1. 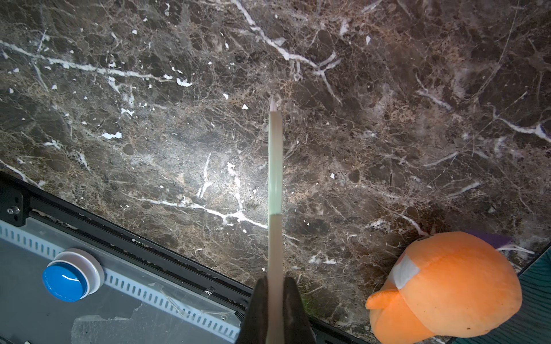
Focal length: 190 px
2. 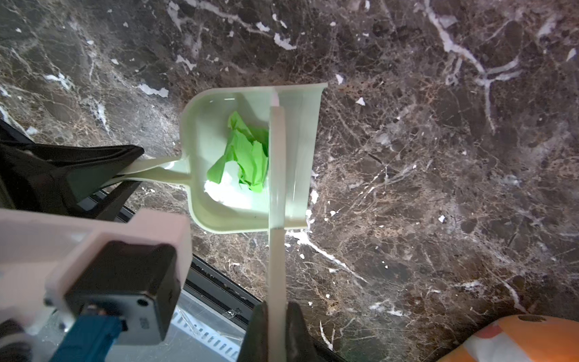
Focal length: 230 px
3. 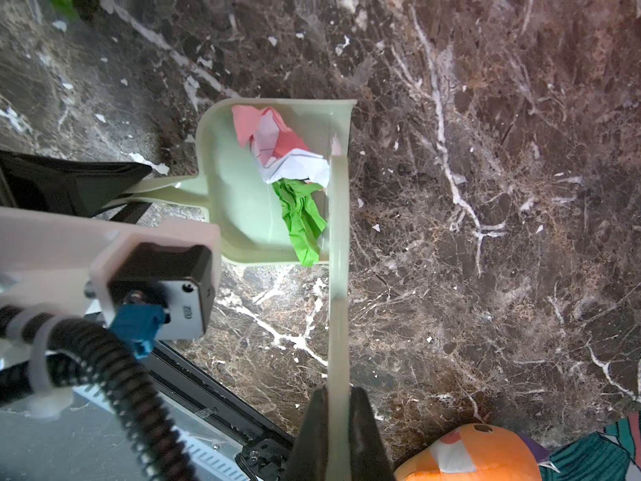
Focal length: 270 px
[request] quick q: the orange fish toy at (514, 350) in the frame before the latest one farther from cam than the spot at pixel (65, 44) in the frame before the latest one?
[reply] yes
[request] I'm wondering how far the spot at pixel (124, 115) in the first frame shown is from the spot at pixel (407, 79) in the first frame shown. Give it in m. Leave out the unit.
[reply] 0.38
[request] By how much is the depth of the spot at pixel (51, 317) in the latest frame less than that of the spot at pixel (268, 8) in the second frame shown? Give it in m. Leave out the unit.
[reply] 0.10
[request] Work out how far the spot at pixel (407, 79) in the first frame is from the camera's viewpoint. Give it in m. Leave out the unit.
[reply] 0.23
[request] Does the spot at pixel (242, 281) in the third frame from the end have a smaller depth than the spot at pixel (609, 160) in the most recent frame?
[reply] no
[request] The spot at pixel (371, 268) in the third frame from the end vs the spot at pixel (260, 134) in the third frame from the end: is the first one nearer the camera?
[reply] no
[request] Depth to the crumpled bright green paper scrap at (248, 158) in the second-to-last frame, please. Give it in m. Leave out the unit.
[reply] 0.19
